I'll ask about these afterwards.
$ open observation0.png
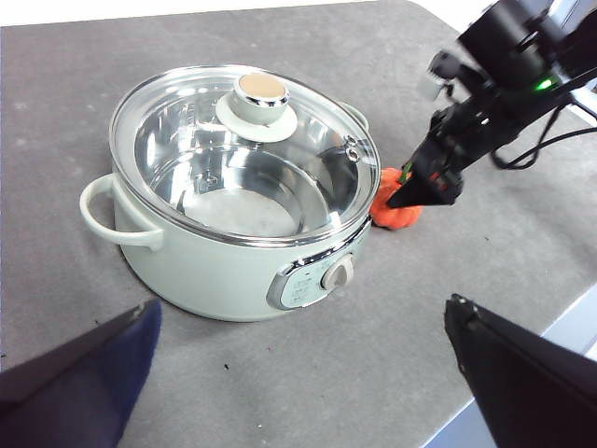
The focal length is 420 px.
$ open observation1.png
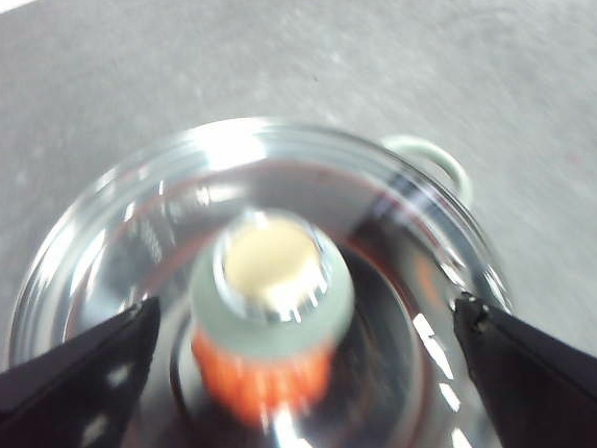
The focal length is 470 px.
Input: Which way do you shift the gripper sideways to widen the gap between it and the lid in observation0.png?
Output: Right.
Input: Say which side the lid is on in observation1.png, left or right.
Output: Right.
